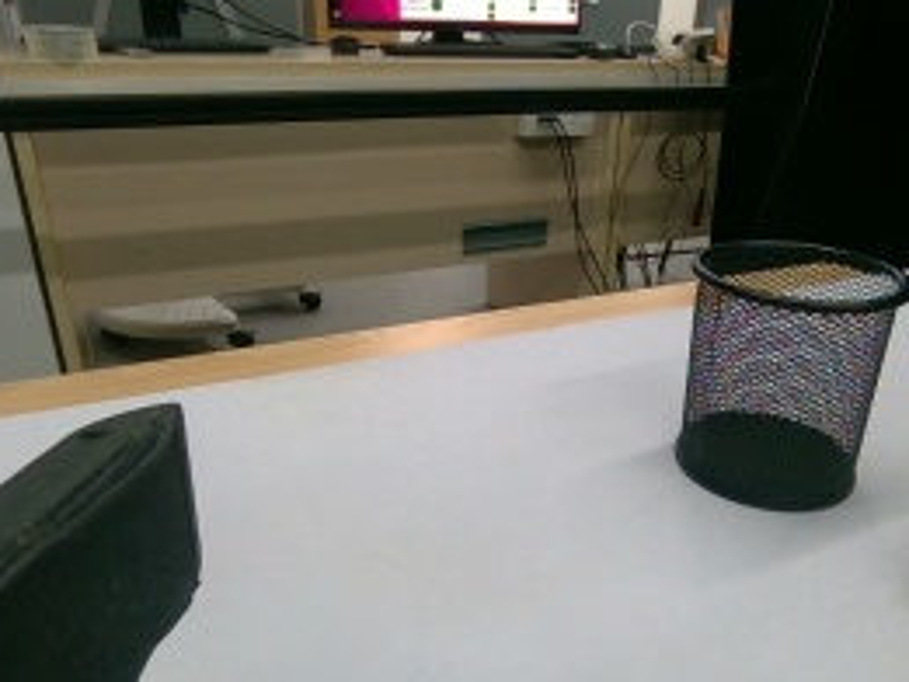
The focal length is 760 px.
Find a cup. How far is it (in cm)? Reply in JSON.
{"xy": [799, 304], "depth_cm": 29.2}
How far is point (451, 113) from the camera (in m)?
1.159
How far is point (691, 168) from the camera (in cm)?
176.5
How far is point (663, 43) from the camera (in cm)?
174.0
